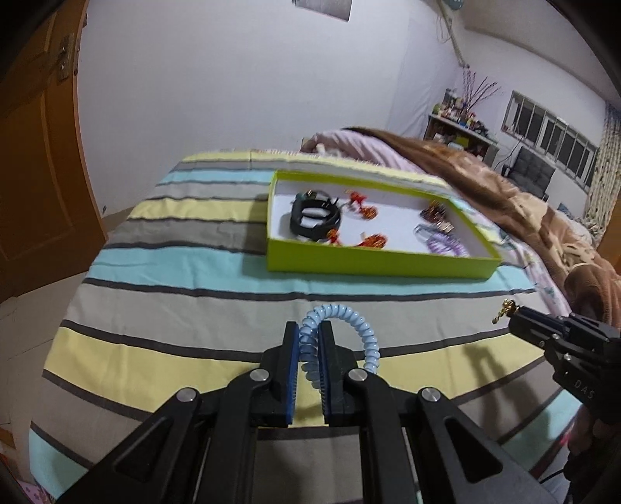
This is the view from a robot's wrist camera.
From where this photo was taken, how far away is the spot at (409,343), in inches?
7 inches.

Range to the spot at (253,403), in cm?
Somewhere near 7 centimetres.

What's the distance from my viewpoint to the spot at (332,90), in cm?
About 120 centimetres.

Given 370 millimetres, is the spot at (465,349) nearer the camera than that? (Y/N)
Y

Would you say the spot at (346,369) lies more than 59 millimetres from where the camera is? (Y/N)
Y

